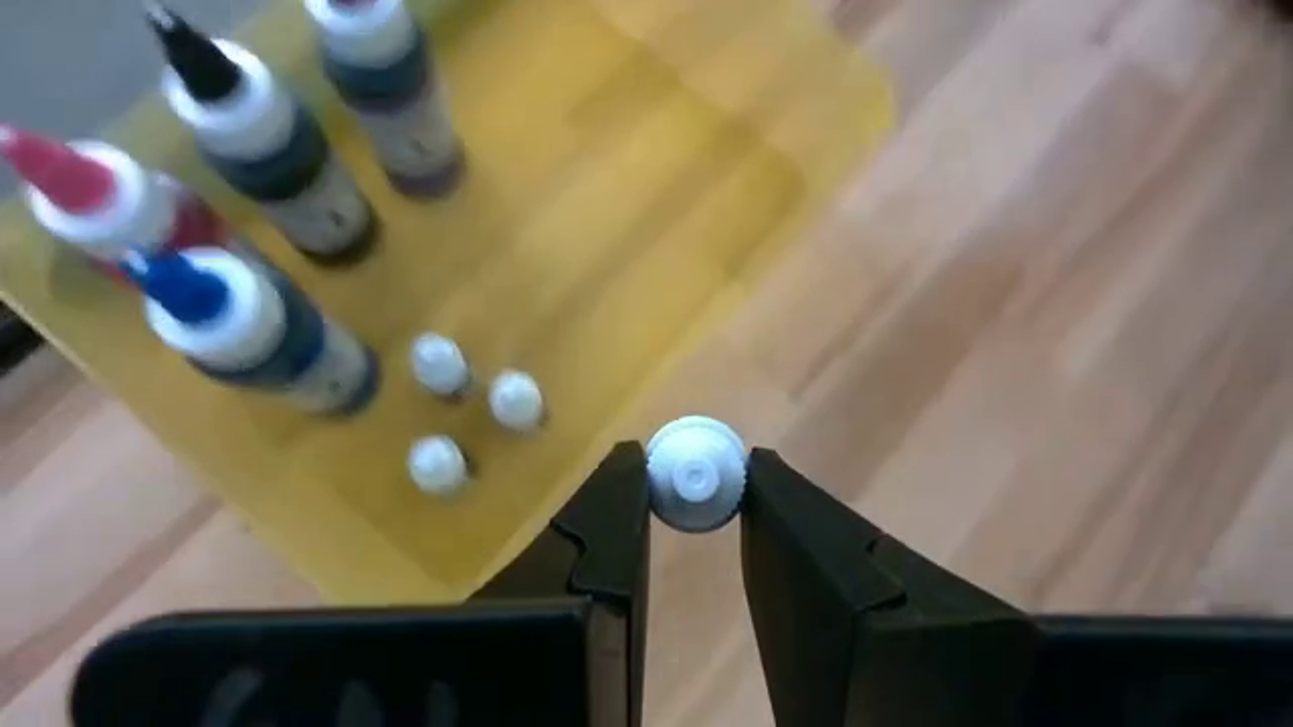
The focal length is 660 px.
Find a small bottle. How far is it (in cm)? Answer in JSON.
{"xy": [378, 69], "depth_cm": 19.9}
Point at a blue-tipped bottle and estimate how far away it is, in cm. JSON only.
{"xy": [227, 312], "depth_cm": 16.1}
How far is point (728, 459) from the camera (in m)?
0.10
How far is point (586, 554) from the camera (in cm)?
6.9
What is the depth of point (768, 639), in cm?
8.5
